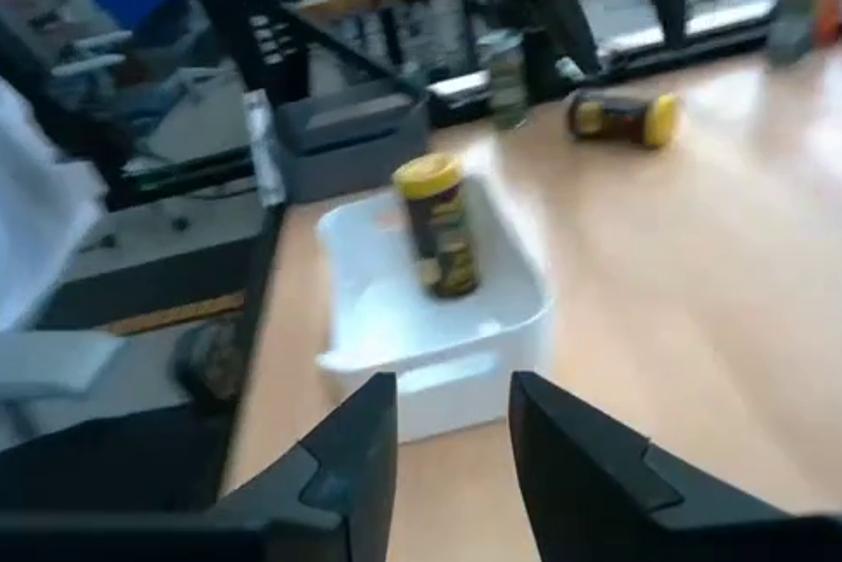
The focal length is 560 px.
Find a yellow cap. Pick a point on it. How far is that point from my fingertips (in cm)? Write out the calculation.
Where the fingertips would meet: at (460, 396), depth ≈ 10.9 cm
Yellow cap: at (431, 173), depth ≈ 40.0 cm
Ahead = object depth - fingertip depth = 40.0 - 10.9 = 29.1 cm
Right of the fingertips ≈ 0.7 cm
Down from the fingertips ≈ -10.9 cm
Distance = √(ahead² + right² + down²) = √(29.1² + 0.7² + (-10.9)²) = 31.1 cm
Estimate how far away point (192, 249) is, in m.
2.61
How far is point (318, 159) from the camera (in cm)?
63.9
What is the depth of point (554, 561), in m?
0.09
